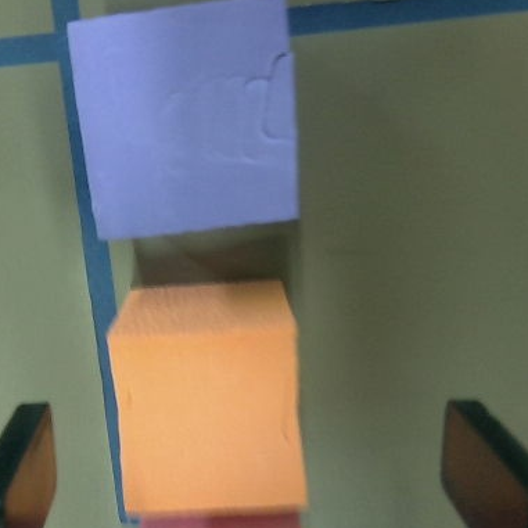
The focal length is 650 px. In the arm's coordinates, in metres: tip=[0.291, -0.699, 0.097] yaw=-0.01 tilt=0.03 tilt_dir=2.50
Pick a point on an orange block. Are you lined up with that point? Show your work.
Orange block: at (204, 355)
Spot straight below the gripper: (244, 358)
Offset right in the image: about -0.013 m
Offset up in the image: about 0.001 m
Image right, in the arm's axes = (cos(yaw), sin(yaw)) = (cos(-0.01), sin(-0.01)) = (1.000, -0.010)
Image up, in the arm's axes = (-sin(yaw), cos(yaw)) = (0.010, 1.000)
Move = offset right * image right + offset up * image up = -0.013 * (1.000, -0.010) + 0.001 * (0.010, 1.000) = (-0.013, 0.001) m
New position = tip + move = (0.291, -0.699) + (-0.013, 0.001) = (0.278, -0.698) m
Length of the move = sqrt((-0.013)^2 + 0.001^2) = 0.013 m
Lined up (within 0.02 m)? 0.013 < 0.02, so yes
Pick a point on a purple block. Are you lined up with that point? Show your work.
Purple block: at (185, 89)
Spot straight below the gripper: (244, 358)
Offset right in the image: about -0.017 m
Offset up in the image: about 0.080 m
Image right, in the arm's axes = (cos(yaw), sin(yaw)) = (cos(-0.01), sin(-0.01)) = (1.000, -0.010)
Image up, in the arm's axes = (-sin(yaw), cos(yaw)) = (0.010, 1.000)
Move = offset right * image right + offset up * image up = -0.017 * (1.000, -0.010) + 0.080 * (0.010, 1.000) = (-0.016, 0.080) m
New position = tip + move = (0.291, -0.699) + (-0.016, 0.080) = (0.275, -0.619) m
Length of the move = sqrt((-0.016)^2 + 0.080^2) = 0.082 m
Lined up (within 0.02 m)? 0.082 >= 0.02, so no
